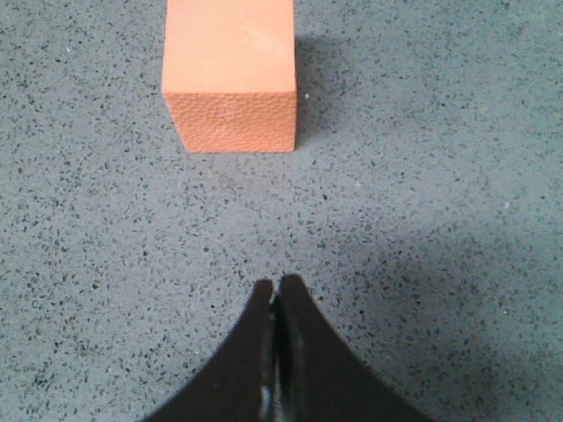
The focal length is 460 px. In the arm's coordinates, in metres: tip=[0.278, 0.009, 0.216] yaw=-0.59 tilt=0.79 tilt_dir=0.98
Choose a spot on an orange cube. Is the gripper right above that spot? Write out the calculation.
Orange cube: pixel (228, 77)
Going straight down, the gripper lands at: (288, 352)
Offset right in the image ~ -0.024 m
Offset up in the image ~ 0.109 m
Image right, in the arm's axes = (cos(yaw), sin(yaw)) = (cos(-0.59), sin(-0.59)) = (0.831, -0.556)
Image up, in the arm's axes = (-sin(yaw), cos(yaw)) = (0.556, 0.831)
Move = offset right * image right + offset up * image up = -0.024 * (0.831, -0.556) + 0.109 * (0.556, 0.831) = (0.041, 0.104) m
New position = tip + move = (0.278, 0.009) + (0.041, 0.104) = (0.319, 0.113) m
Distance to move = sqrt(0.041**2 + 0.104**2) = 0.112 m
Lined up (within 0.02 m)? 0.112 >= 0.02, so no
